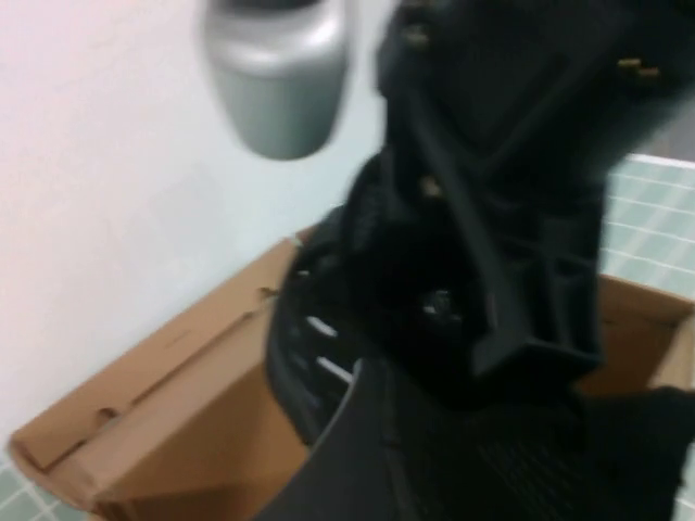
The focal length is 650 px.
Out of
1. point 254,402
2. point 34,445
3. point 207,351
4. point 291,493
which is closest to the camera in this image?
point 291,493

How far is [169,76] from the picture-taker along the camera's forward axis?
615mm

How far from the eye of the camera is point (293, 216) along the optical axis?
2.531 feet

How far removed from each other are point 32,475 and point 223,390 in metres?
0.144

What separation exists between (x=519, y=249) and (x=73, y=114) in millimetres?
506

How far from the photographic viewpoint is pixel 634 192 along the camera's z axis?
2.244 feet

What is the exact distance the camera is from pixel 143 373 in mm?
598

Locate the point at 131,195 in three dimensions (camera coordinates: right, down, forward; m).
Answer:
(-0.201, -0.071, 0.626)

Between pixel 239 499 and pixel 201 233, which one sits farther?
pixel 201 233

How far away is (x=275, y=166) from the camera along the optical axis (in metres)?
0.732

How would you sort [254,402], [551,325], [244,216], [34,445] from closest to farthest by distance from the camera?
1. [551,325]
2. [254,402]
3. [34,445]
4. [244,216]

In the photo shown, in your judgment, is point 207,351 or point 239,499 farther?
point 207,351

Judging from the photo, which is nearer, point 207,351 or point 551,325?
point 551,325

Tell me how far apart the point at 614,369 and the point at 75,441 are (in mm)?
427

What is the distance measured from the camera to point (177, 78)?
621 millimetres

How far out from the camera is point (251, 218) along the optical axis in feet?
2.396

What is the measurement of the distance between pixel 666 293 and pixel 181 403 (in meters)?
0.319

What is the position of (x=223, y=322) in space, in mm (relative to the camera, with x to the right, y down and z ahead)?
(-117, 52, 639)

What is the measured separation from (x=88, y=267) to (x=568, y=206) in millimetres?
538

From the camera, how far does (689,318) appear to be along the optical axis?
1.260ft

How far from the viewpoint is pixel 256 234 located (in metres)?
0.743

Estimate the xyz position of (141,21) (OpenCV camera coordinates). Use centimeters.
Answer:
(-17.7, -21.9, 58.1)

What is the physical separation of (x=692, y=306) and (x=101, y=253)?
1.618 feet
